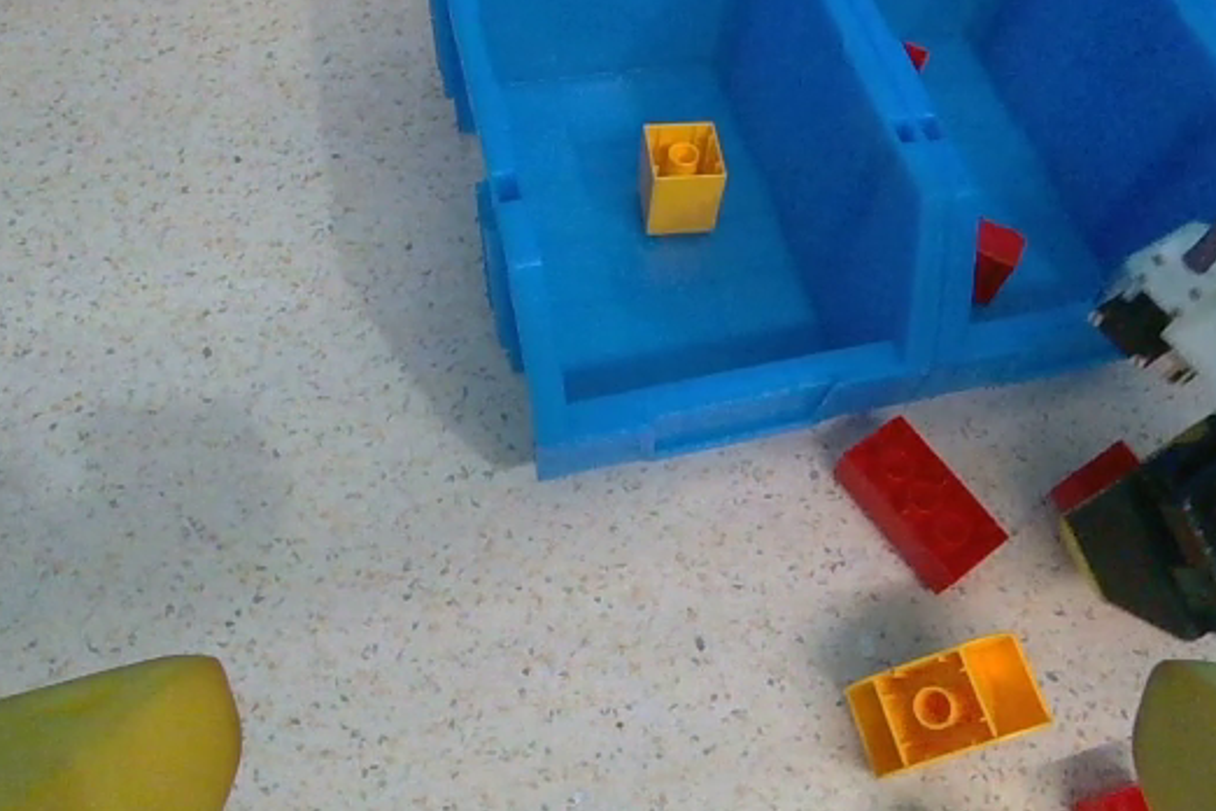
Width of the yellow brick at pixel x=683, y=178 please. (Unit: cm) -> approximately 3.7 cm
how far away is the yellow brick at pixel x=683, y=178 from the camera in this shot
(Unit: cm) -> approximately 39.3 cm
